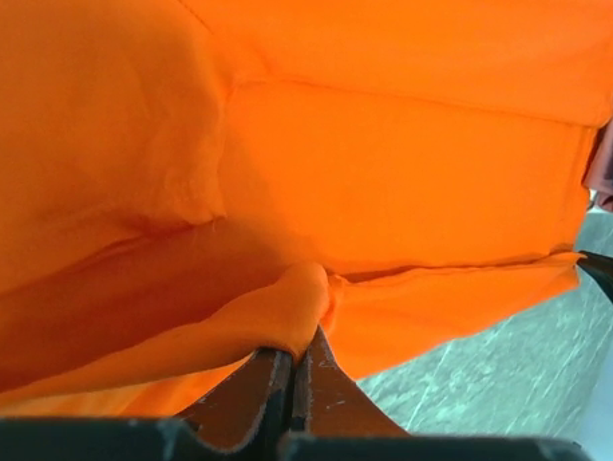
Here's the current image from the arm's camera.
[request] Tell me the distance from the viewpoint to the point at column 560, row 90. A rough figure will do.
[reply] 0.41 m.
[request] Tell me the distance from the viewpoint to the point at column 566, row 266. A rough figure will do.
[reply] 0.51 m.
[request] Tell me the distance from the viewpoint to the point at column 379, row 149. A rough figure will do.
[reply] 0.31 m.
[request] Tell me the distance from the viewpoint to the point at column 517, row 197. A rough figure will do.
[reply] 0.43 m.
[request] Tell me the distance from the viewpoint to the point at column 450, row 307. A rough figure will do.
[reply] 0.41 m.
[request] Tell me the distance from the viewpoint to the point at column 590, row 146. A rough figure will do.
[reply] 0.48 m.
